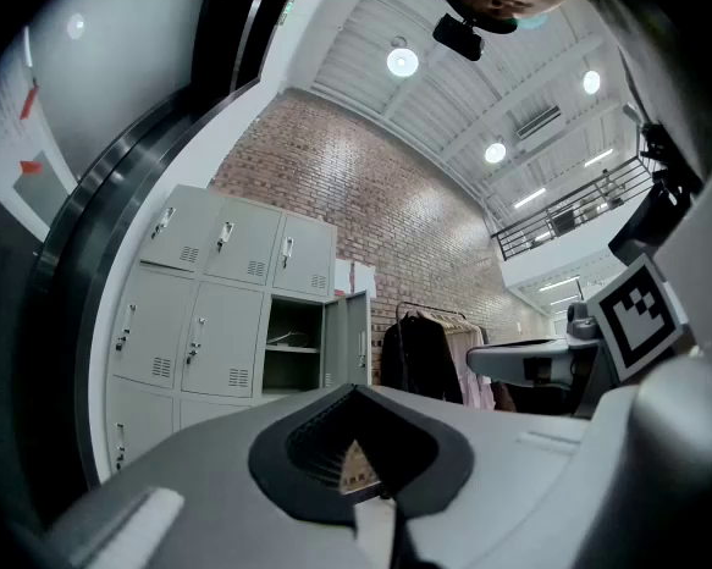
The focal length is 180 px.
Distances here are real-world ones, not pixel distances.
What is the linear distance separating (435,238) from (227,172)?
2427mm

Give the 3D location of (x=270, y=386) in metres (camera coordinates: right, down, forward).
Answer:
(-0.414, 0.497, 0.769)

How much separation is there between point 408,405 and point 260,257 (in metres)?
0.85

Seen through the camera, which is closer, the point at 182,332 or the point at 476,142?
the point at 182,332

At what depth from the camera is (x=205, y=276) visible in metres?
0.62

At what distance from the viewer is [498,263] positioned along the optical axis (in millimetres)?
3467

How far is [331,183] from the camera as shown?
174.7 centimetres

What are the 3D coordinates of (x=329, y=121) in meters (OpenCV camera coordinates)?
(-0.366, -2.397, 2.191)

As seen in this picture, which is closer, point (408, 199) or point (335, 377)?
point (335, 377)

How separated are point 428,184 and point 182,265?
3361mm

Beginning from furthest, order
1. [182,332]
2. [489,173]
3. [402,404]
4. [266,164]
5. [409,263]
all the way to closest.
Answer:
1. [489,173]
2. [409,263]
3. [266,164]
4. [182,332]
5. [402,404]

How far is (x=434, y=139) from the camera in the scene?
3.11 meters

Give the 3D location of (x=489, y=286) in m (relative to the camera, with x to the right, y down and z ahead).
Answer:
(2.328, 0.014, 2.851)

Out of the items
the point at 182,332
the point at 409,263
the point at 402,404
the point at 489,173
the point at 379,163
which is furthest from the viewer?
the point at 489,173

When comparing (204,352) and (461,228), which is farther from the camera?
(461,228)

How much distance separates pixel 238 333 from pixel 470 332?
1.97 m

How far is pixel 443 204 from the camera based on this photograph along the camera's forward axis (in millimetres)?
2856

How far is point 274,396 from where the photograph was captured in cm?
64.0

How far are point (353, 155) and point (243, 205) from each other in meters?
1.89

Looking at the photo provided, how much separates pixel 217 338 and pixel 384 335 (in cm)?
120.4

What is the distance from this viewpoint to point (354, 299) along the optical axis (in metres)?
0.72

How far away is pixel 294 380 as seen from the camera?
85.0cm

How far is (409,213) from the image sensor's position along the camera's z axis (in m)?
2.23
